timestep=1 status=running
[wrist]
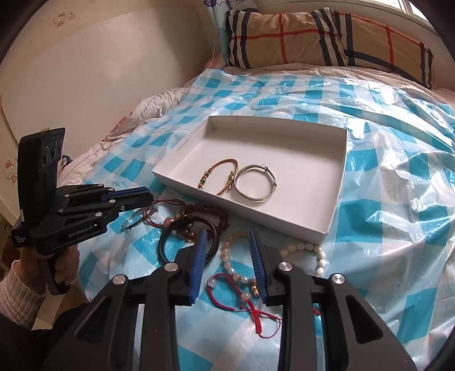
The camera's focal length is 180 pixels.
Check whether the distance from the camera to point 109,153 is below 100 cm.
yes
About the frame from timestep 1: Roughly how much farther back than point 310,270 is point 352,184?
4.0 cm
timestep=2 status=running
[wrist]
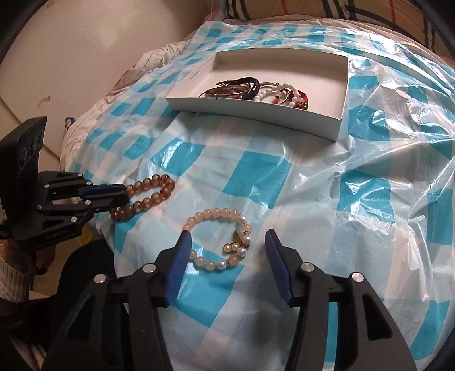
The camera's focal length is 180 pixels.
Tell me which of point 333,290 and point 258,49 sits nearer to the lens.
point 333,290
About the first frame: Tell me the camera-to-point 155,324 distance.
4.3 cm
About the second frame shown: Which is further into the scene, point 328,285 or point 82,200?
point 82,200
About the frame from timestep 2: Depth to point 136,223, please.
14.5 cm
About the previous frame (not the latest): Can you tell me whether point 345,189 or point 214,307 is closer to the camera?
point 214,307
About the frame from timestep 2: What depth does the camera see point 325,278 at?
6.5 cm
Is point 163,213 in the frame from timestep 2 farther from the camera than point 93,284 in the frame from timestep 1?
no
